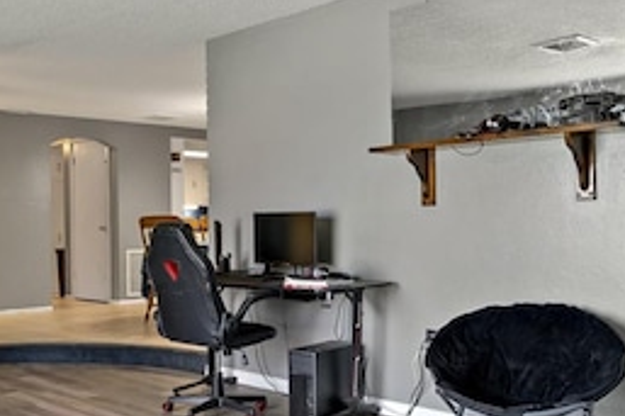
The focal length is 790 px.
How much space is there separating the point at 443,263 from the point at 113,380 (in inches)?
97.4

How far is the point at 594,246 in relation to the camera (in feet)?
12.7

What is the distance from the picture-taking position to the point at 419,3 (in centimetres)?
444

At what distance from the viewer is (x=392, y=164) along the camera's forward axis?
4607 mm

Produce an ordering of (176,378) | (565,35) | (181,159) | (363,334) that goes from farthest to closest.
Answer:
(181,159) > (176,378) > (363,334) > (565,35)

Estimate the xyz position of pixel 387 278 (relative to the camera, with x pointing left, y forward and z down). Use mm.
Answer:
(-406, 4625, 407)

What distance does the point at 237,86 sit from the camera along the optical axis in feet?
17.9

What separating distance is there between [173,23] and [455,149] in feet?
6.65

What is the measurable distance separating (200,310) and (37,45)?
2.51 metres

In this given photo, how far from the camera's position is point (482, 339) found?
3.93m

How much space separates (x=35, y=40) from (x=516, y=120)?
10.7ft

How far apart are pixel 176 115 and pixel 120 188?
1128 millimetres

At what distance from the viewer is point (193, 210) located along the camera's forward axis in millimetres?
10731

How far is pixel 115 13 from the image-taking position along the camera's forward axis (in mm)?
4793

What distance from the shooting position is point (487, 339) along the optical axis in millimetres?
3928

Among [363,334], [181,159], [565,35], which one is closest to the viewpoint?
[565,35]

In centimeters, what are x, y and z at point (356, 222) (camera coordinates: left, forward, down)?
(-24, 478, 9)

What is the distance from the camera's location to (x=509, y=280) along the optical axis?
413 centimetres

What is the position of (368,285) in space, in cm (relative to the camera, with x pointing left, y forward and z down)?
(-28, 438, 43)

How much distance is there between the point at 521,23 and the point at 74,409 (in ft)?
10.5

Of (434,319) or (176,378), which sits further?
(176,378)

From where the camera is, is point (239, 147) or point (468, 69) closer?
point (468, 69)
